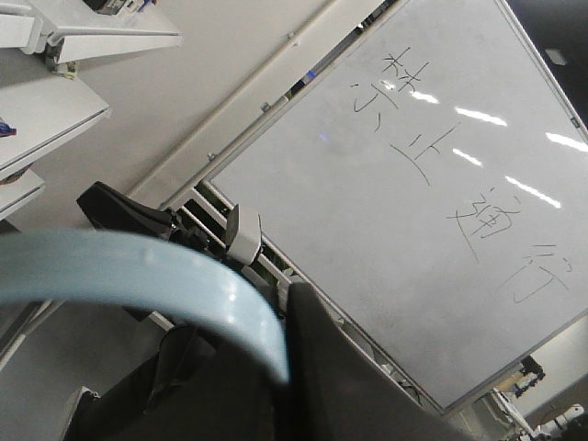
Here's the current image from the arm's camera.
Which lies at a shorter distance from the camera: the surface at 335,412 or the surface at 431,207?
surface at 335,412
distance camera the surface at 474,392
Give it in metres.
1.53
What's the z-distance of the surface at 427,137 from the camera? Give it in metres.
1.25
